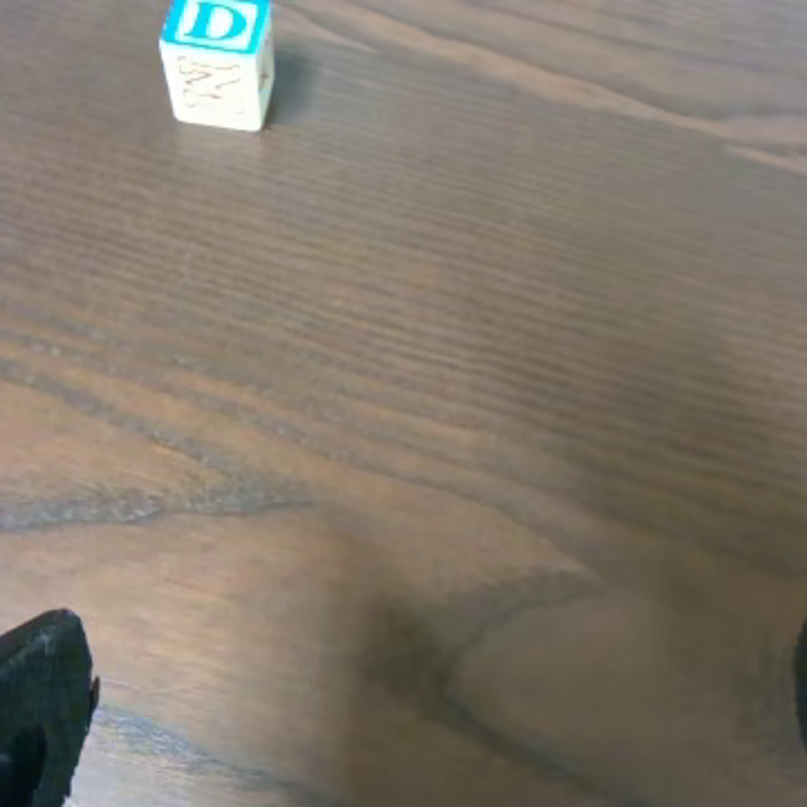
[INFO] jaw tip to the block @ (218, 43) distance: 0.203 m
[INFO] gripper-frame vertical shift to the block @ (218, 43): up by 0.079 m
